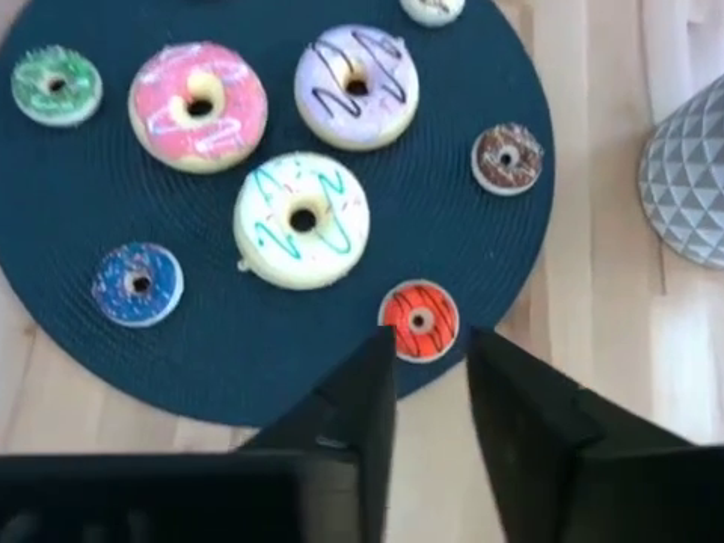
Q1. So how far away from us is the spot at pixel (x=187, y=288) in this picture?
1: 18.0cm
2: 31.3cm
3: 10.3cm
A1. 2

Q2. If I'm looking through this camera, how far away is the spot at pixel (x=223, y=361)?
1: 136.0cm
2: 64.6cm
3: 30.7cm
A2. 3

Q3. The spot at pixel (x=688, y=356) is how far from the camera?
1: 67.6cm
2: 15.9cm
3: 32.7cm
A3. 3

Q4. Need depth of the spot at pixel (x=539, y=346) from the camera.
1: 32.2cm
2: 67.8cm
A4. 1

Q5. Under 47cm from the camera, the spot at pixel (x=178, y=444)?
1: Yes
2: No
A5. 1

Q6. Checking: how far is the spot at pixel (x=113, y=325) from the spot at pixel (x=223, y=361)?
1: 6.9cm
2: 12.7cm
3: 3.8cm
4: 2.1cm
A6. 1

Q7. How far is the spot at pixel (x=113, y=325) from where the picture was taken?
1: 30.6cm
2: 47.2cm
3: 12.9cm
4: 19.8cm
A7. 1

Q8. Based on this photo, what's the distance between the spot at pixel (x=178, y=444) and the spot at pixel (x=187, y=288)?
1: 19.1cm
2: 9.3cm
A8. 2

